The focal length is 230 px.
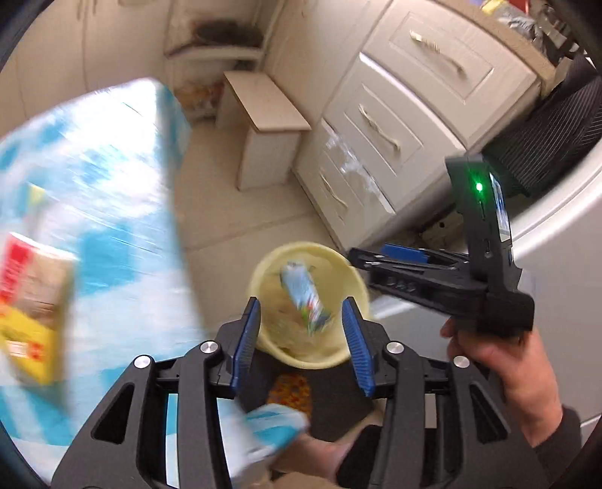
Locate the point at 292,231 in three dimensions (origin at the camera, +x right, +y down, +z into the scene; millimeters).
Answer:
(-23, -41, 728)

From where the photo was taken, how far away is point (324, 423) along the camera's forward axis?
46.8 cm

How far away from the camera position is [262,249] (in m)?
0.663

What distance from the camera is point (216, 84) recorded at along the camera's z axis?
71.2cm

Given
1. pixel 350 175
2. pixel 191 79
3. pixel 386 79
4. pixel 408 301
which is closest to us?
pixel 408 301

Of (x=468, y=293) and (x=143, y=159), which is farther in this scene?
(x=143, y=159)

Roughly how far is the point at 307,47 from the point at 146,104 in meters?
0.537

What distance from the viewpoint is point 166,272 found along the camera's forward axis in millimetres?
152

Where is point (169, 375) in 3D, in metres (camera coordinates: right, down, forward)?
(-0.047, 0.047, 0.063)

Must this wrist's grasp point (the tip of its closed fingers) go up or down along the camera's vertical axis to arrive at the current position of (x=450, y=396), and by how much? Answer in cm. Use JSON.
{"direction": "down", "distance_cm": 1.7}

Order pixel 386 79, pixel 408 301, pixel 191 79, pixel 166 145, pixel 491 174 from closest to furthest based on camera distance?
pixel 491 174 < pixel 408 301 < pixel 166 145 < pixel 386 79 < pixel 191 79

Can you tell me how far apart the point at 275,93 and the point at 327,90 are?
207mm

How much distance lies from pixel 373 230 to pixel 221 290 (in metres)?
0.413

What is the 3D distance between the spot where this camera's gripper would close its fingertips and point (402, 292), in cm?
6.7

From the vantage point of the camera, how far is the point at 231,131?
2.729 ft

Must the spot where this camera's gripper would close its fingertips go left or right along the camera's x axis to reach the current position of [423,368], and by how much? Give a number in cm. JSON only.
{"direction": "right", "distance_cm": 4.2}

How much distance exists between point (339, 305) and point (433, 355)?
0.220 metres

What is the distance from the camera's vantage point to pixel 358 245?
611mm

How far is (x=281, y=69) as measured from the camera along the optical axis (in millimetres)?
633

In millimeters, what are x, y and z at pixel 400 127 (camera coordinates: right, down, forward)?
(203, -237, 394)

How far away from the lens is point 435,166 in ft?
1.194

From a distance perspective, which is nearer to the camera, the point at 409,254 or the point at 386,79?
the point at 409,254

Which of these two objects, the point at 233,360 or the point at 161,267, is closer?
the point at 233,360

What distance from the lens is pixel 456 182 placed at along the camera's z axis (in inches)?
4.46

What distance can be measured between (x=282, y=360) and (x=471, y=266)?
0.284 m

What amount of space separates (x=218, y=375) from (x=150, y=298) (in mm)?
109

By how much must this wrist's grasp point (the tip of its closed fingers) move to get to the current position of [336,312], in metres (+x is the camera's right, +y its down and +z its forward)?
(0.078, 0.109, 0.344)
